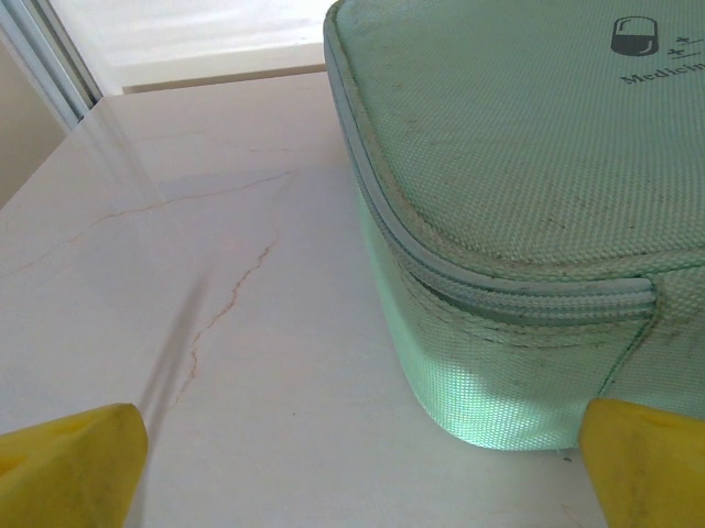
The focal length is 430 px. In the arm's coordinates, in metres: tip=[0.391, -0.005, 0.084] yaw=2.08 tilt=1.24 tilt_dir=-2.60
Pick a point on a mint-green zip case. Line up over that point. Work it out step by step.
Mint-green zip case: pixel (529, 220)
Spot straight below the gripper: (382, 518)
Offset right in the picture ~ 0.045 m
Offset up in the picture ~ 0.041 m
Picture right, in the arm's axes = (cos(yaw), sin(yaw)) = (cos(2.08), sin(2.08)) = (-0.487, 0.873)
Picture up, in the arm's axes = (-sin(yaw), cos(yaw)) = (-0.873, -0.487)
Move = offset right * picture right + offset up * picture up = 0.045 * (-0.487, 0.873) + 0.041 * (-0.873, -0.487) = (-0.058, 0.019) m
New position = tip + move = (0.391, -0.005) + (-0.058, 0.019) = (0.333, 0.014) m
Distance to move = sqrt((-0.058)**2 + 0.019**2) = 0.061 m
Lined up to begin with (within 0.02 m)? 0.061 >= 0.02, so no
